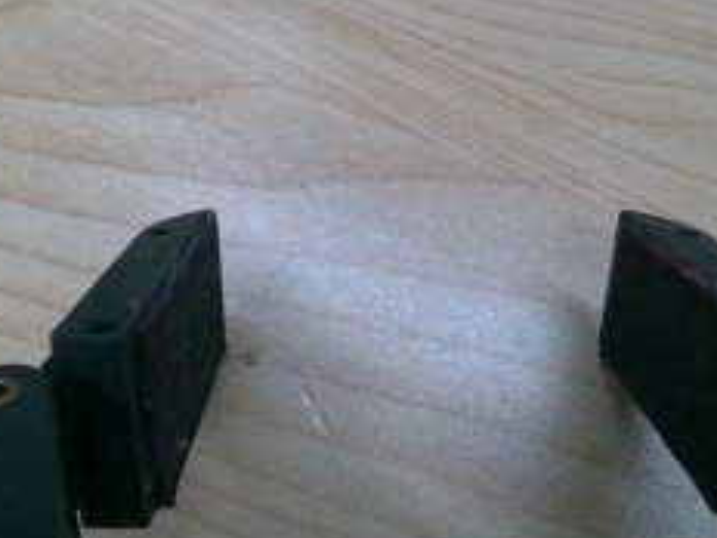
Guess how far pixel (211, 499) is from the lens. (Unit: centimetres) 9.9 cm
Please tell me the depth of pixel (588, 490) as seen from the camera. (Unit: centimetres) 10.0 cm
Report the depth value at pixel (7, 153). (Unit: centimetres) 12.6 cm
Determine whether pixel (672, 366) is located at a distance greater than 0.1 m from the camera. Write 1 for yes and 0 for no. 0
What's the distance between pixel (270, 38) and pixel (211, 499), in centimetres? 9.1 cm
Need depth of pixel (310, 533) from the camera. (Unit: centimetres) 9.7 cm
